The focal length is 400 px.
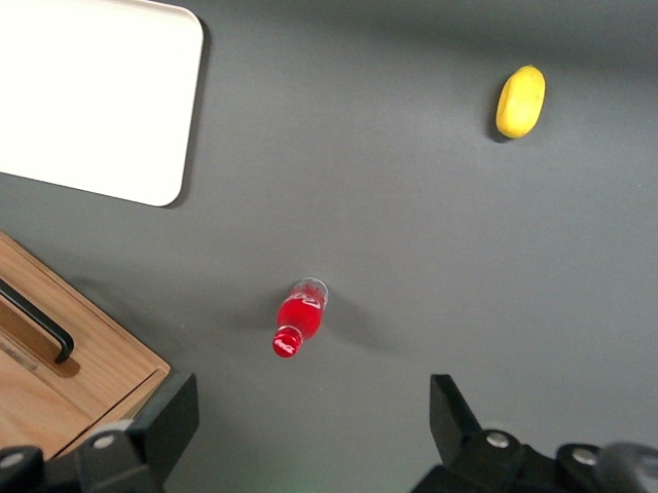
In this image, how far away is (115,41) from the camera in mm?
542

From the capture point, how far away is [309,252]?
578mm

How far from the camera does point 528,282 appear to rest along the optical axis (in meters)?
0.57

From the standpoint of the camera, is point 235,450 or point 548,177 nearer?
point 548,177

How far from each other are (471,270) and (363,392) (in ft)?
0.81

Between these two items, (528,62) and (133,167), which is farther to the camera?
(133,167)

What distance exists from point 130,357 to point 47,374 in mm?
120

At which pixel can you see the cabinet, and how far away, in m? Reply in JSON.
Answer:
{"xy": [94, 371], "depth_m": 0.505}

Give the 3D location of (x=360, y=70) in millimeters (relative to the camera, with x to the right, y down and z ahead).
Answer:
(36, -239, 533)

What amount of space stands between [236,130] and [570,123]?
1.491 ft

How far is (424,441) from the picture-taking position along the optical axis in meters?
0.62

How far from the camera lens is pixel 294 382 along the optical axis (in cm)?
61.2

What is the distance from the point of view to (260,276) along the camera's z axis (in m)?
0.59

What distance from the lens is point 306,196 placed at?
56.5 cm

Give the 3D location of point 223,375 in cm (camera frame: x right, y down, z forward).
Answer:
(-17.2, 20.1, 61.7)

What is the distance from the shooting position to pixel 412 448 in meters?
0.62

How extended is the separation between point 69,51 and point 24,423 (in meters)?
0.48

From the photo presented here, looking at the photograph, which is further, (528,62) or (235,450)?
(235,450)
